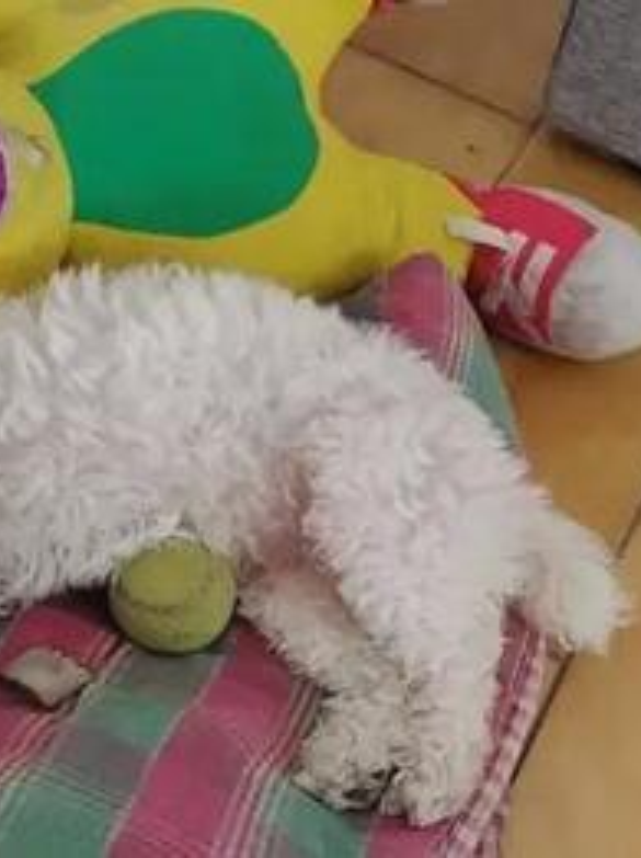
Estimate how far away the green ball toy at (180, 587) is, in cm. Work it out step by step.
Edges: (106, 596), (237, 596)
Physical size ≈ 8.3 cm
Size in the image = 237 - 106 = 131 px
Focal length ≈ 1950 px
Depth = focal length * physical size / size in the image = 1950 * 8.3 / 131 = 123.5 cm
